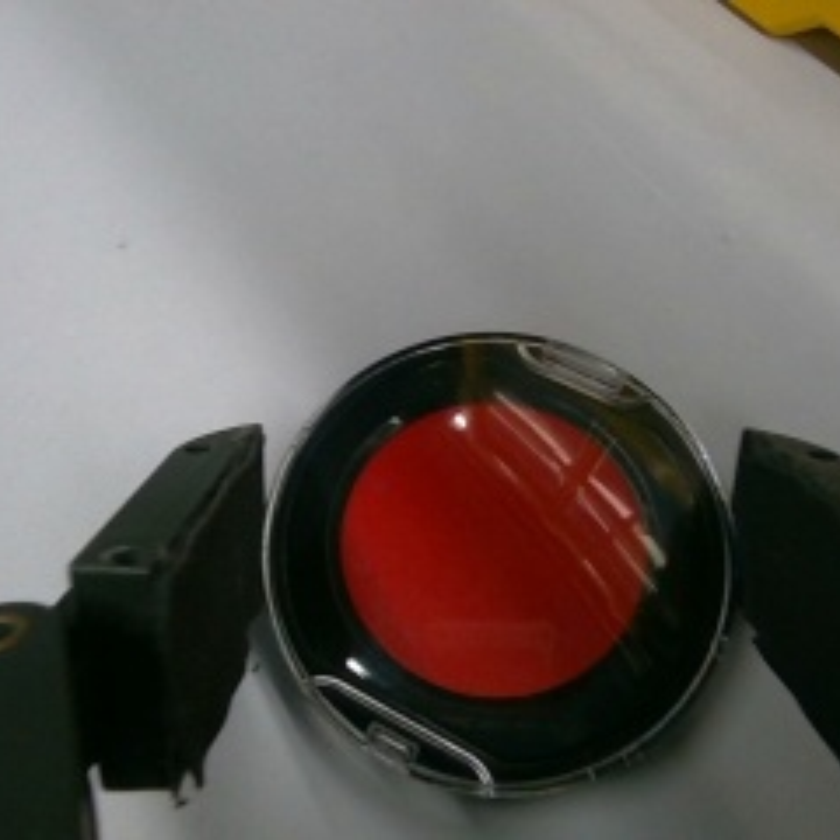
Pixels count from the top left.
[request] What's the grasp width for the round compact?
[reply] 52 mm
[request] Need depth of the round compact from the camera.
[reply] 101 mm
